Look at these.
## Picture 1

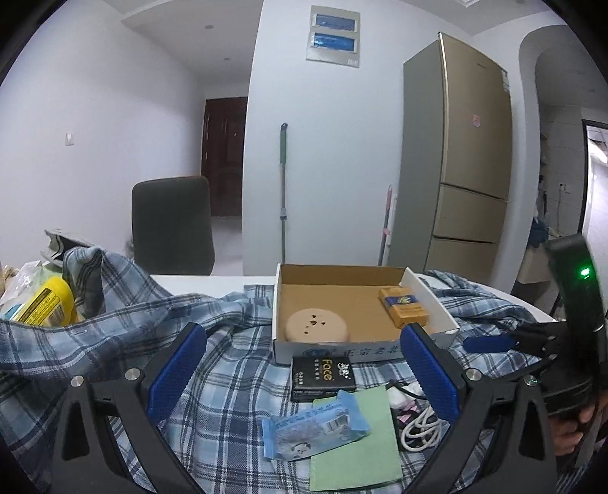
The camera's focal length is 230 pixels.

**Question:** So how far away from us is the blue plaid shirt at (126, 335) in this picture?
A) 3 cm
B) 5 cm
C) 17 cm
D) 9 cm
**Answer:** C) 17 cm

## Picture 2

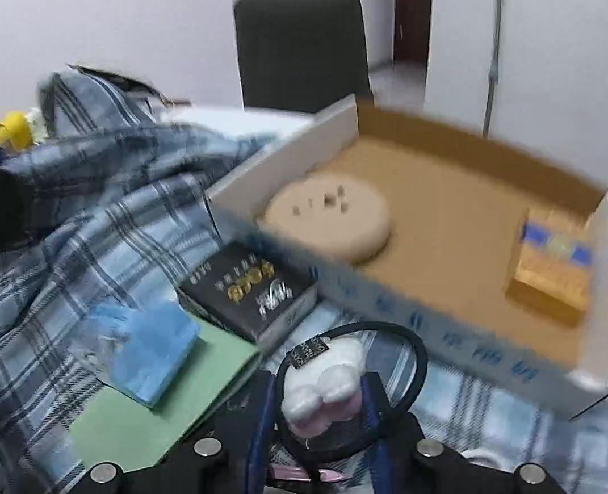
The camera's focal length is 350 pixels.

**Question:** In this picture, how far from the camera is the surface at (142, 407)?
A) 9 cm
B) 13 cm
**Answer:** B) 13 cm

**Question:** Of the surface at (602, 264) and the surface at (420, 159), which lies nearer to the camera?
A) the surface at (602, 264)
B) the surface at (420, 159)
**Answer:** A) the surface at (602, 264)

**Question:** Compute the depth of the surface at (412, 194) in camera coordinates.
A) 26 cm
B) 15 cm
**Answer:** A) 26 cm

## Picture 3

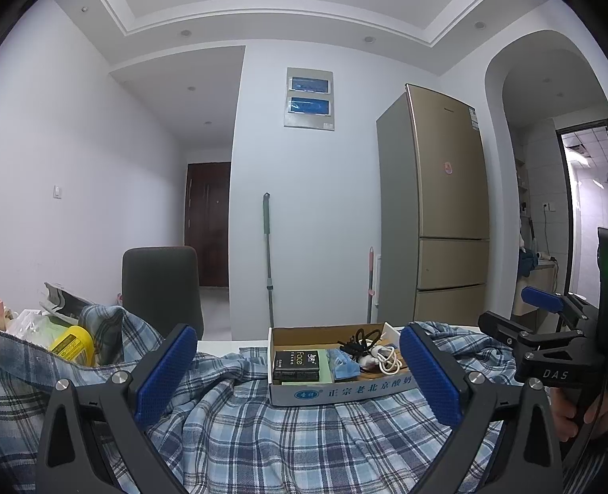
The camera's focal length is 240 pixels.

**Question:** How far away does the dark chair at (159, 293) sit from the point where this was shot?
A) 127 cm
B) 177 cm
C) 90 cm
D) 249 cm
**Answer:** C) 90 cm

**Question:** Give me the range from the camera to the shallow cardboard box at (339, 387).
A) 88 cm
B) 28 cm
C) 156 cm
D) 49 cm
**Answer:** B) 28 cm

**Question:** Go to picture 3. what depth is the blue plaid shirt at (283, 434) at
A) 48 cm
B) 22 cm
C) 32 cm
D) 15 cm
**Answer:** B) 22 cm

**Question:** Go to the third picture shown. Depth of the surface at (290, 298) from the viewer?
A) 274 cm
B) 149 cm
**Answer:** B) 149 cm

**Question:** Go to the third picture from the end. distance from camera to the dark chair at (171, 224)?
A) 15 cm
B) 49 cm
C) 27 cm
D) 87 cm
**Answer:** D) 87 cm

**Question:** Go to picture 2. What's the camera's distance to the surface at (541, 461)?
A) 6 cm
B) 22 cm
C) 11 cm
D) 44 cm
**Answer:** C) 11 cm

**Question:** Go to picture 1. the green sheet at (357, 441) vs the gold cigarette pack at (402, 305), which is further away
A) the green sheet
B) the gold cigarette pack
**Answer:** B) the gold cigarette pack

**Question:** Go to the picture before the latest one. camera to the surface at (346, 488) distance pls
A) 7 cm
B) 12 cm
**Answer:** B) 12 cm

